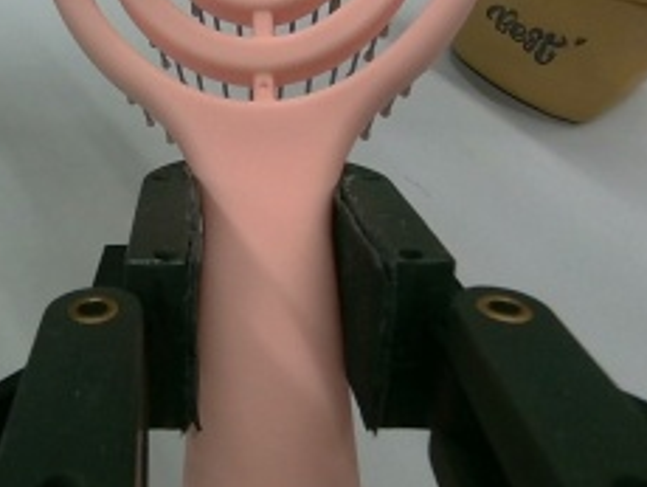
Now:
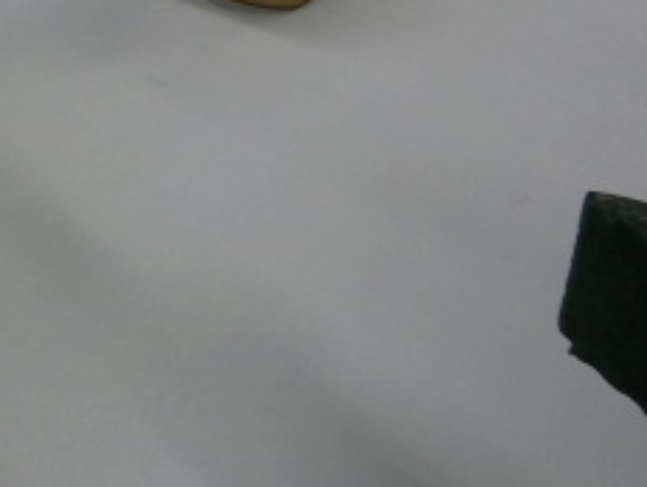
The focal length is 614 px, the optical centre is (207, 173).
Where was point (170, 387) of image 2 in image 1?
out of view
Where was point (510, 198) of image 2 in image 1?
out of view
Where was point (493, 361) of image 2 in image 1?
out of view
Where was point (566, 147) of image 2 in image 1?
out of view
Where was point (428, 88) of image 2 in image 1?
out of view
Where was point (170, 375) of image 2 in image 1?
out of view
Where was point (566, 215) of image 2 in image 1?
out of view
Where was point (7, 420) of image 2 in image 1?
out of view
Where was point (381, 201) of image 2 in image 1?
out of view
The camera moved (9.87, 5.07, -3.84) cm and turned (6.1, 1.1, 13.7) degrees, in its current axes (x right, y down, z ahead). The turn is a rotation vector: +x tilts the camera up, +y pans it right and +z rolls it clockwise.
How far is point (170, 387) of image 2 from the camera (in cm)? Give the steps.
In image 1: out of view, so can't triangulate
Estimated depth: about 16.6 cm
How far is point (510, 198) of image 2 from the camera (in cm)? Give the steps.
In image 1: out of view, so can't triangulate
Estimated depth: about 19.2 cm
